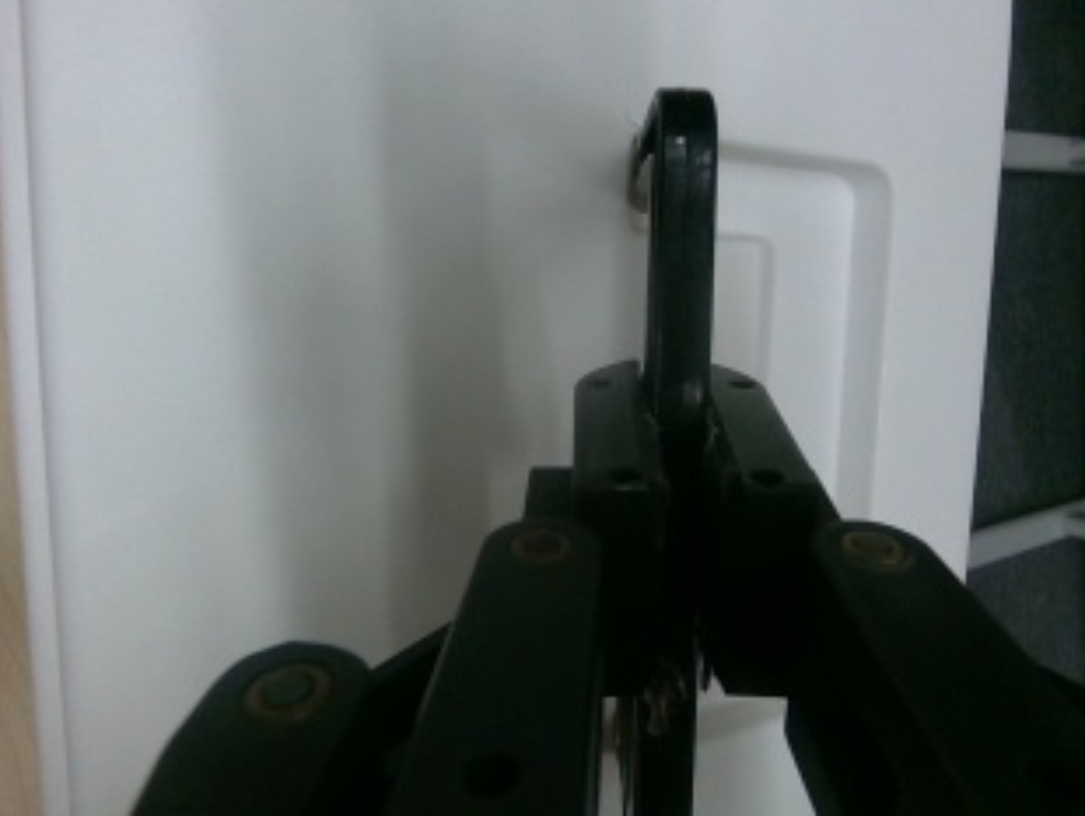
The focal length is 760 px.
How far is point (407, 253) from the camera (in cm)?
16.8
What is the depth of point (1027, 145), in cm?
138.8
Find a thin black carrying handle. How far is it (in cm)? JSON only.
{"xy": [677, 134], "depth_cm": 8.7}
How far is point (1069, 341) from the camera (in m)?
1.562
